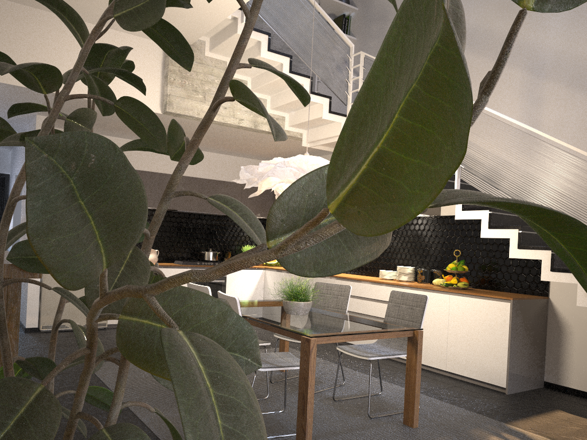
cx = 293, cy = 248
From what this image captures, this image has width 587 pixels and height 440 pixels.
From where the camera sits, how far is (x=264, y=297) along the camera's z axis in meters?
8.26

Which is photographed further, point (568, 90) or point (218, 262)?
point (218, 262)

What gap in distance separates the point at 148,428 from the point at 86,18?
4.32 meters

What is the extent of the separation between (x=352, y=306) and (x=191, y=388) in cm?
615

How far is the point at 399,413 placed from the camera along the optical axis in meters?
3.91

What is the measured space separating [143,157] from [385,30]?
13.1ft

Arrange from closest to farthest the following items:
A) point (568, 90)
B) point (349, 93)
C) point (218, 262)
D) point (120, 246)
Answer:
1. point (120, 246)
2. point (568, 90)
3. point (349, 93)
4. point (218, 262)

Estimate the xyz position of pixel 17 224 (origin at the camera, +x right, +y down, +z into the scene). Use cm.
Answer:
(-457, -39, 840)

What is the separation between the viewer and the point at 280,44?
662 cm

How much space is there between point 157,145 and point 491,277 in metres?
5.10

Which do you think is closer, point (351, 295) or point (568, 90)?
point (568, 90)

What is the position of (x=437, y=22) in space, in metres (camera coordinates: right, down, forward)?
(0.08, -0.12, 0.27)

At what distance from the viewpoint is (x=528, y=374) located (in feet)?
15.8

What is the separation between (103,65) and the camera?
1328mm

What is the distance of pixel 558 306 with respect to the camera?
491cm

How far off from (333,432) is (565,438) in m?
1.66

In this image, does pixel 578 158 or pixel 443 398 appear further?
pixel 443 398

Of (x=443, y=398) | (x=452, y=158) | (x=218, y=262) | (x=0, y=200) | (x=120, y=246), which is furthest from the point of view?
(x=0, y=200)

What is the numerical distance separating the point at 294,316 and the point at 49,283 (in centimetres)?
398

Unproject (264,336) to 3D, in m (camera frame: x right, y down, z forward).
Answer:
(-0.40, 1.21, 6.93)

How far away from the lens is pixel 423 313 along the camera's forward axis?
4.04 metres

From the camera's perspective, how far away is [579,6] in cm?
485

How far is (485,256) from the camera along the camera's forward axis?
557 cm
